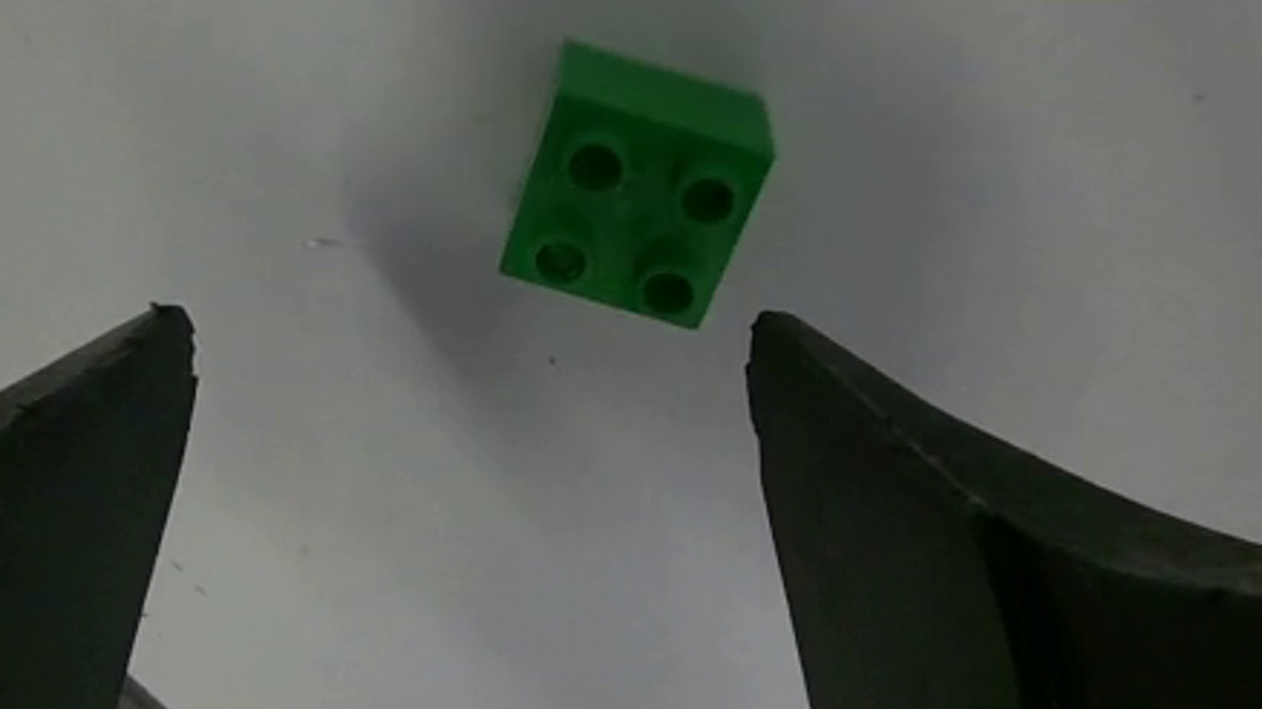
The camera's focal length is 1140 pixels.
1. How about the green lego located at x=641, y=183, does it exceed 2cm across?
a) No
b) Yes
b
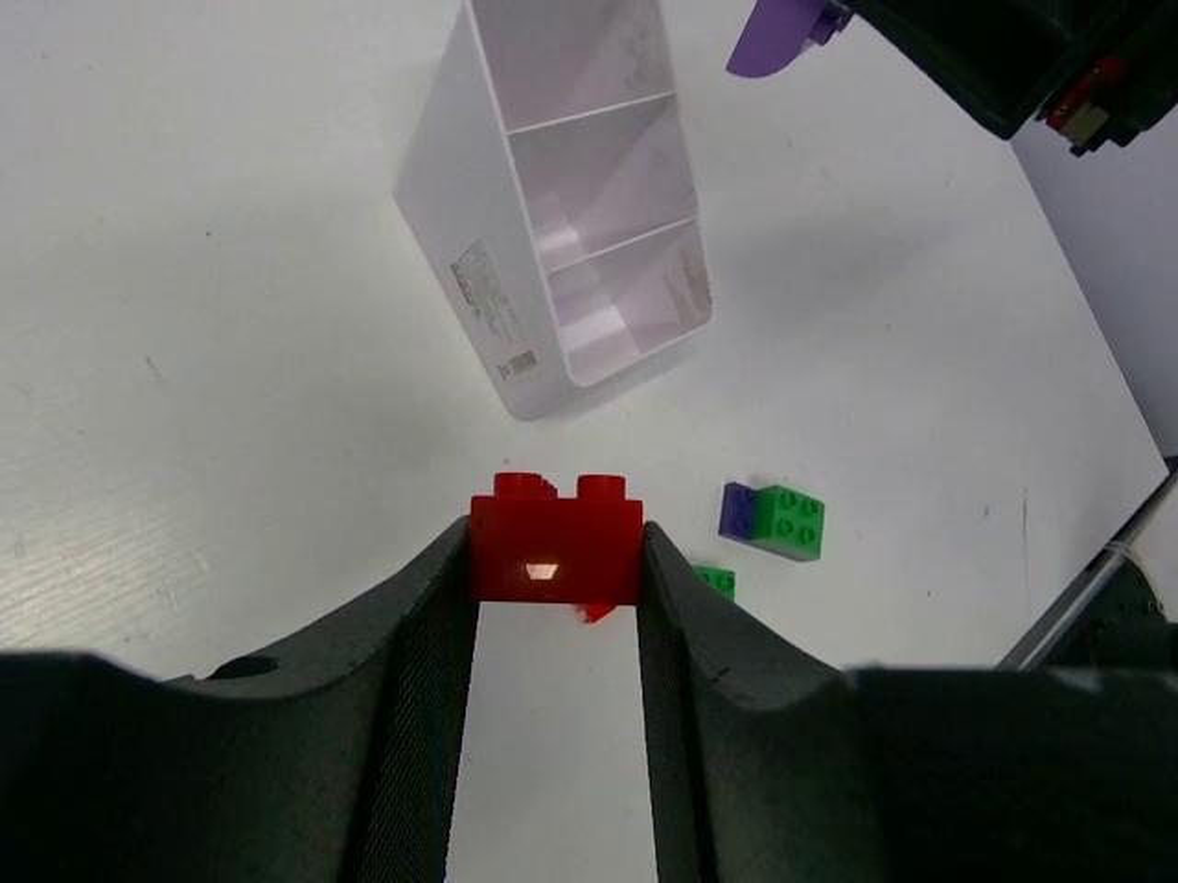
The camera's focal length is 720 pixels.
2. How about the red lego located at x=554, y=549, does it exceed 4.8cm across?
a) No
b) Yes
a
